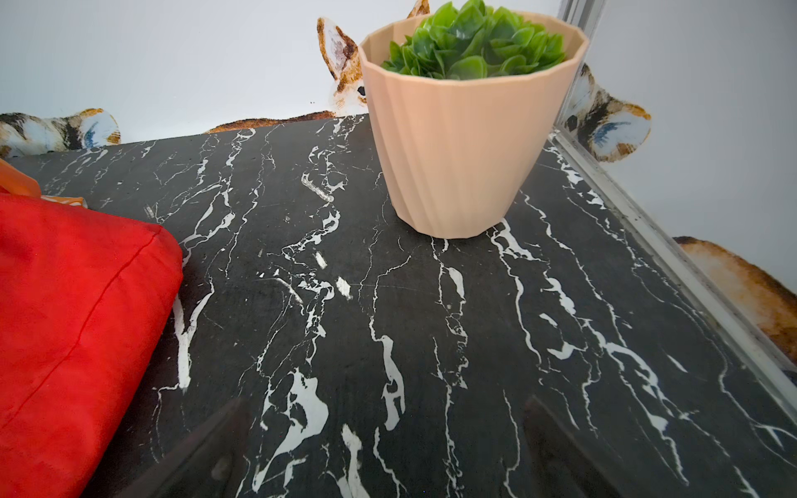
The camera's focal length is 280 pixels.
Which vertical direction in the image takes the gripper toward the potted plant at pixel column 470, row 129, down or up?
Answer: up
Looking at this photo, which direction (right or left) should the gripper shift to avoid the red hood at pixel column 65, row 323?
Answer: right
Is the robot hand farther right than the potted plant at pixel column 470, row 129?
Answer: nope
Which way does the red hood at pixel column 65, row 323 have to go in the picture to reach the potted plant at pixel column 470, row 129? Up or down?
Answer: up
